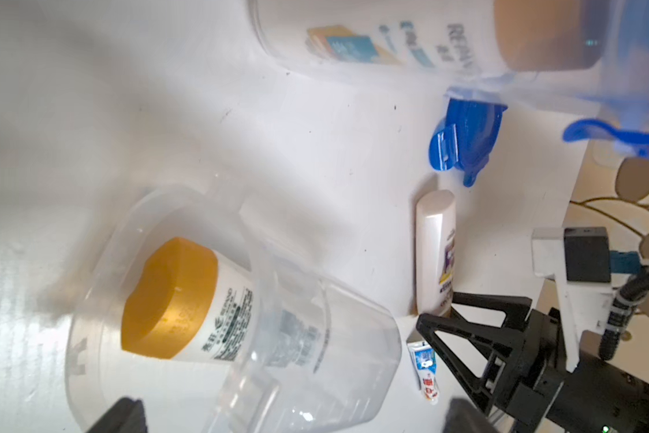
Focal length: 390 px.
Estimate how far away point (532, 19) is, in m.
0.088
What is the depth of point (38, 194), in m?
0.127
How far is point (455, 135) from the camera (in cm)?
30.2
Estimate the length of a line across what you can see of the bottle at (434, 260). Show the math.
Physical span: about 10.7 cm
Edge pixels: (433, 314), (436, 190)
Apparent span = sqrt((436 - 433)^2 + (314 - 190)^2) = 124 px
